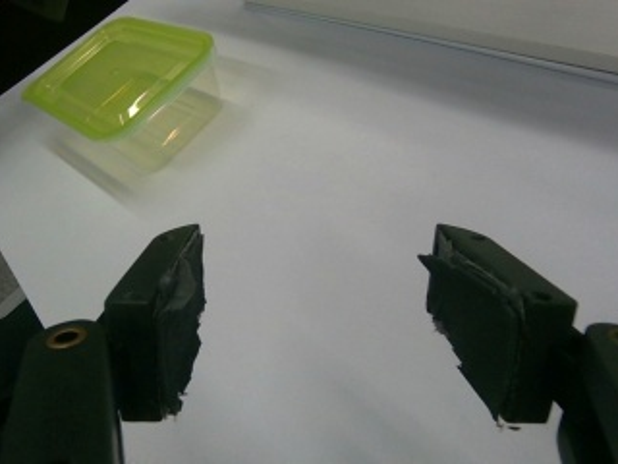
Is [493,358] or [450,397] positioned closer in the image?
[493,358]

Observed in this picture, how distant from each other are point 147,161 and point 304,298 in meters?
0.174

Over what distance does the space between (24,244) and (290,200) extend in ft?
0.665

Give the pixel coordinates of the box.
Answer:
(126, 74)

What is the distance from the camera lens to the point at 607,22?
243 millimetres

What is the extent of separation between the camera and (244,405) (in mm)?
190

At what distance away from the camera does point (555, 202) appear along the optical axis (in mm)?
208

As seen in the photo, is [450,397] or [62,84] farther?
[62,84]

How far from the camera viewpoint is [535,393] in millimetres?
74

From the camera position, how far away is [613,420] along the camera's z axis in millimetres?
57

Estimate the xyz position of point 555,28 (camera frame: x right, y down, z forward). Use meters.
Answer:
(0.142, -0.118, 0.251)

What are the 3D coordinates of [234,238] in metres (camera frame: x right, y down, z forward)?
(-0.044, 0.004, 0.246)

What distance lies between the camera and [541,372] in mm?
73

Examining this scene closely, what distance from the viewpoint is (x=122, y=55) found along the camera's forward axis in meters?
0.316

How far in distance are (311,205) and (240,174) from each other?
5.9 centimetres

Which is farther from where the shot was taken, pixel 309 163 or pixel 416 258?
pixel 309 163

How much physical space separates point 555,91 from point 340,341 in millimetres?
186

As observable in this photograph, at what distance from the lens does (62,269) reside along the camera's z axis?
267 millimetres
